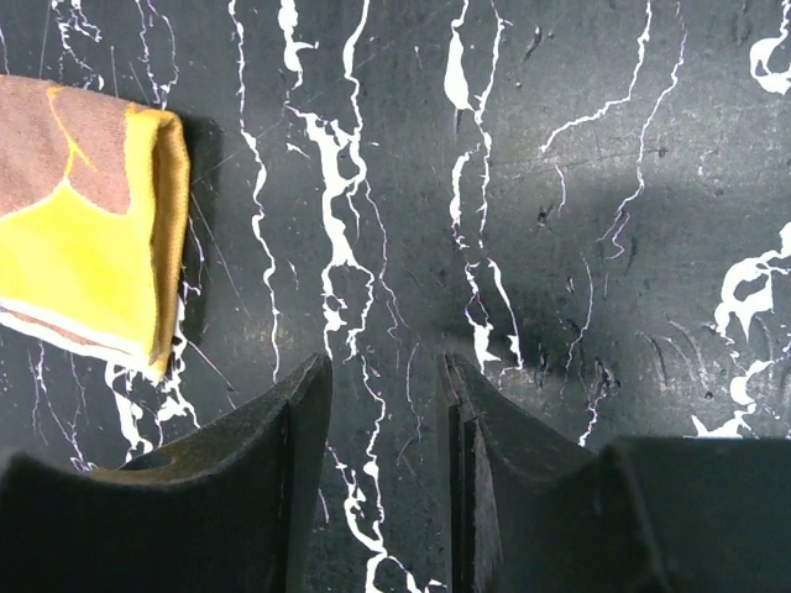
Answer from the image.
Distance, please: fingertips to the towel at [37, 167]. I estimate 0.226 meters.
